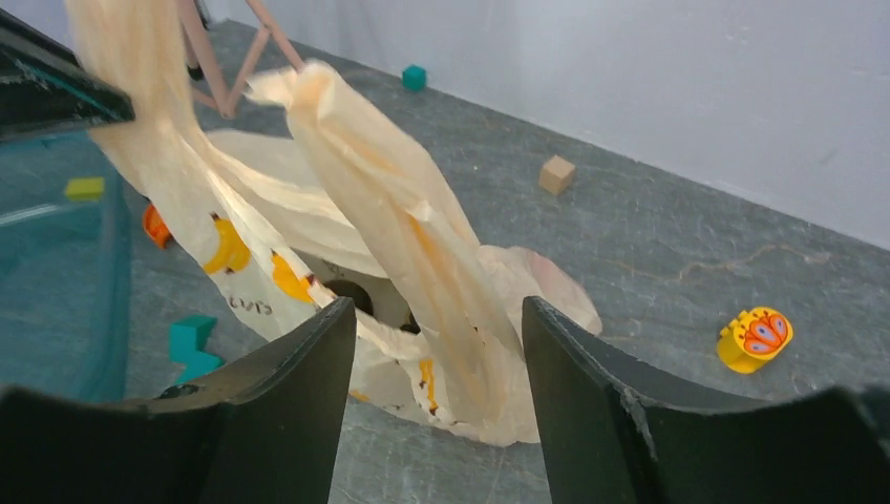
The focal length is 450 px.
74 millimeters forward along the gripper axis — would that still leave it short of the yellow-orange toy @ (754, 338)?
yep

Tell me if the yellow-orange toy @ (754, 338) is further right than the fingers.
yep

